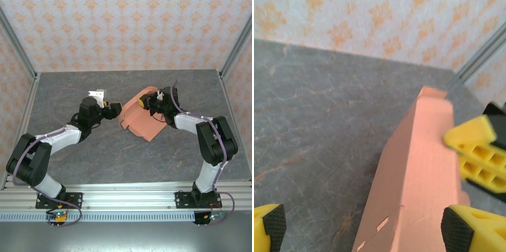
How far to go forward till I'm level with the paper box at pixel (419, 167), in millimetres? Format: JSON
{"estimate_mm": 66}
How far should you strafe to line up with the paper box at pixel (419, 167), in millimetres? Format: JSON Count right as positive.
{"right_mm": 41}
